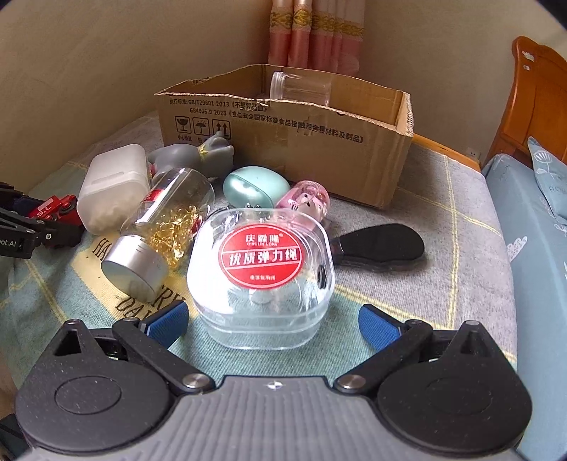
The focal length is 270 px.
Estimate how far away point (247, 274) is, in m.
0.126
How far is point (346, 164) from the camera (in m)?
0.204
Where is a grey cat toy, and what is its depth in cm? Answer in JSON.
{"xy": [211, 159], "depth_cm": 21.6}
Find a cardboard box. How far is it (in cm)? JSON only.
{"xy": [353, 146], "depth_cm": 19.1}
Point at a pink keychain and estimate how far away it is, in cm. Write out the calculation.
Pixel: (308, 197)
Edges: (288, 192), (329, 206)
Span in pixels = sqrt((329 - 288)^2 + (206 - 192)^2) = 43 px
Actual span: about 3.3 cm
Distance from the camera = focal length * actual span / span in pixels = 270 * 3.3 / 43 = 20.7 cm
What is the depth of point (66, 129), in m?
0.274
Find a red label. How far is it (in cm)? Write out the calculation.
Pixel: (260, 256)
Edges: (218, 256), (304, 256)
Span in pixels = 304 - 218 = 86 px
Actual span: about 4.4 cm
Distance from the camera = focal length * actual span / span in pixels = 270 * 4.4 / 86 = 13.8 cm
